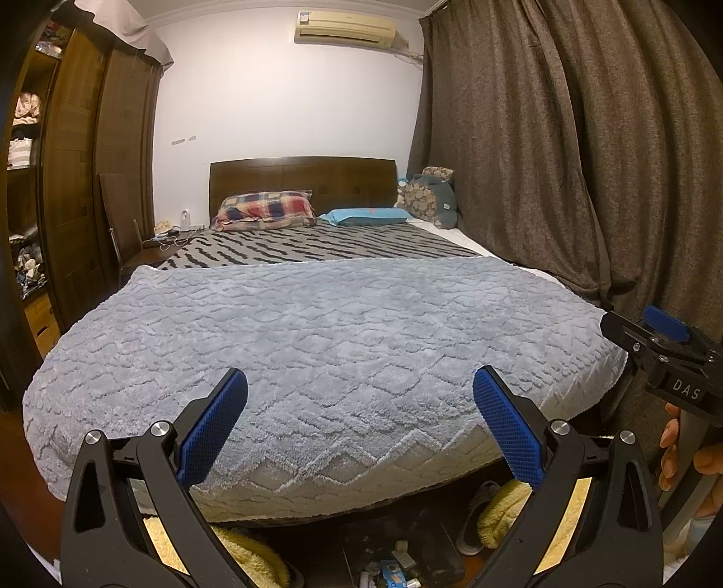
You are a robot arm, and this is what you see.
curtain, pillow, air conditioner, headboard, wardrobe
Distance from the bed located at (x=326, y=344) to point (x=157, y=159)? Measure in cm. Just about 225.0 cm.
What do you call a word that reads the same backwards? A palindrome
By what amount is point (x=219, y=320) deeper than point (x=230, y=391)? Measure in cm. The gap is 44.2 cm.
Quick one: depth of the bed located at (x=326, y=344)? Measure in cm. 48.5 cm or so.
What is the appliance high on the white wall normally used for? It is used to cool or heat the air in a room.
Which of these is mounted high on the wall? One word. Conditioner
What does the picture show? A bedroom with a large bed under a fluffy grey blanket, brown curtains on the right and a wooden wardrobe on the left, seen past black and blue gripper fingers.
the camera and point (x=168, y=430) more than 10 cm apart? no
